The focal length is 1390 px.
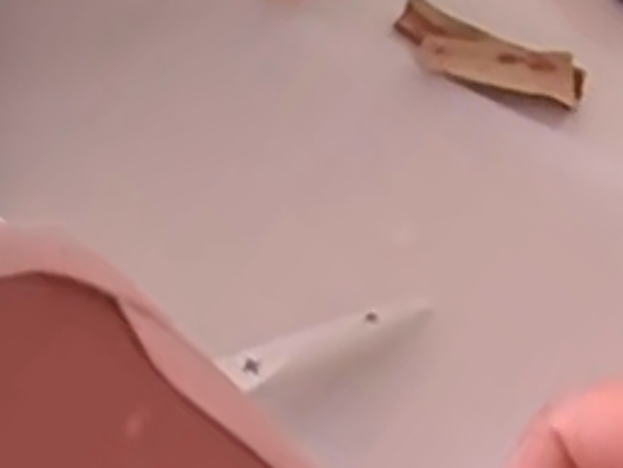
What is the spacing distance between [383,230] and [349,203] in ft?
0.045

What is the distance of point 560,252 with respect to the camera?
369 millimetres

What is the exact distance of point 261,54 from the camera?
1.385 feet

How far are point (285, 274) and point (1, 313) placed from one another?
0.208 metres

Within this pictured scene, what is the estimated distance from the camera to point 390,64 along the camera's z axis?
41.7cm

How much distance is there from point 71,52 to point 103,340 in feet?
0.829

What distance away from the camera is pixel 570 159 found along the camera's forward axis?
0.390 meters

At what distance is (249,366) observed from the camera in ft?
1.129

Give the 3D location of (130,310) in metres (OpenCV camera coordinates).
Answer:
(-0.023, 0.010, 0.181)

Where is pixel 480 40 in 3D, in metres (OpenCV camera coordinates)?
(0.052, -0.059, 0.423)

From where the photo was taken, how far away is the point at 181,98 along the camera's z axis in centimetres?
41.0

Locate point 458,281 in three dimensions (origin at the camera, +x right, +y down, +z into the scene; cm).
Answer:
(3.9, 1.3, 36.7)

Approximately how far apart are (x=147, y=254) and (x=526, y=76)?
4.83 inches

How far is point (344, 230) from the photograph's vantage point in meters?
0.381

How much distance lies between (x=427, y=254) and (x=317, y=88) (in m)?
0.068

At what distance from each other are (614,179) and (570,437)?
0.518ft

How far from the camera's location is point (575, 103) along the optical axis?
407 millimetres

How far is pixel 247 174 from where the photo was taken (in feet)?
1.292
